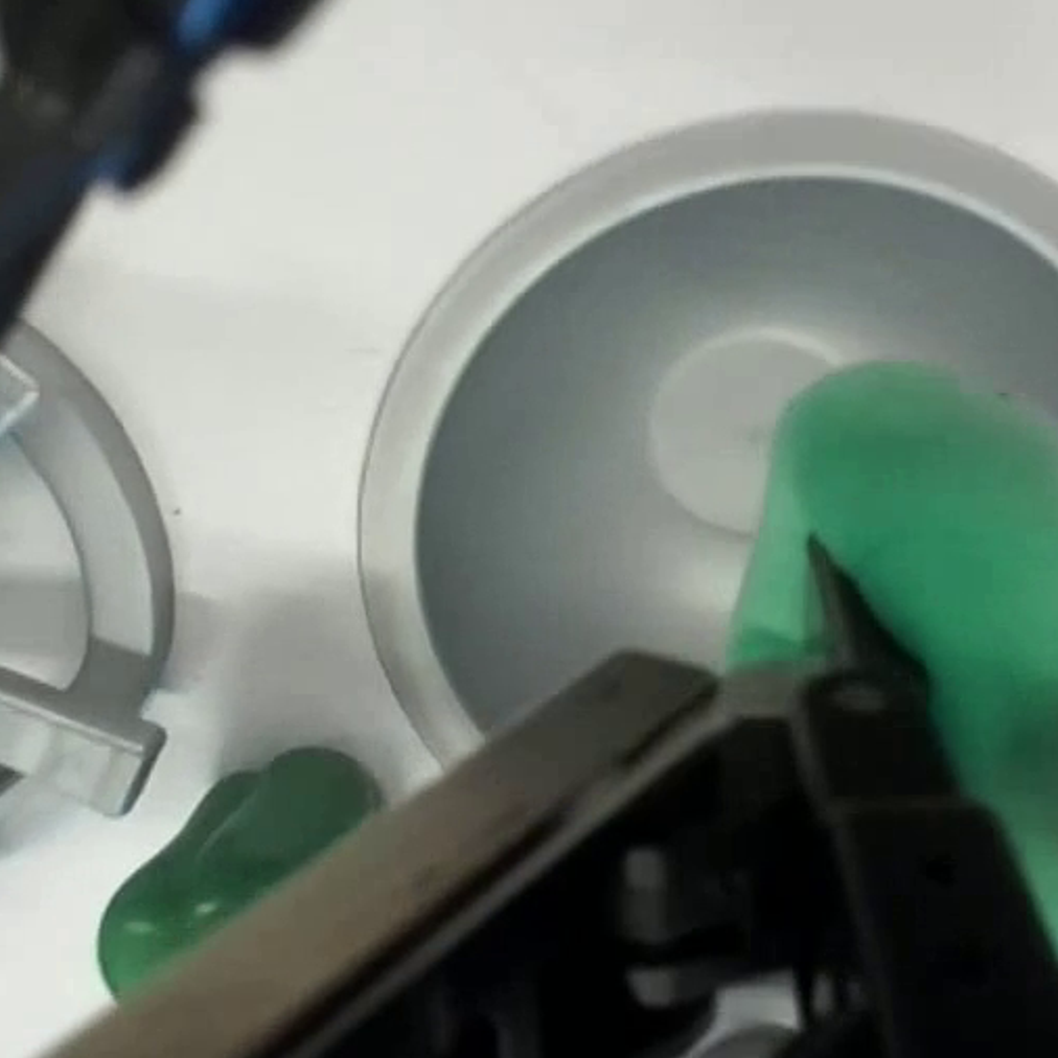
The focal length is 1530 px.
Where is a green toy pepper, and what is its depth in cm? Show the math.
Pixel: (297, 803)
Edge pixels: (96, 949), (349, 756)
Size in the image = √((349 - 96)² + (949 - 756)²) = 318 px
Actual size ≈ 5.6 cm
Distance = focal length · actual size / size in the image = 1530 · 5.6 / 318 = 26.9 cm
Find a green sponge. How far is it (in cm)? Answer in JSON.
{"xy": [929, 473], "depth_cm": 15.8}
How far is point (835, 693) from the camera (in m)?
0.130
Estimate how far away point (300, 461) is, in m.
0.279
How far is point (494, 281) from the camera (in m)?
0.268
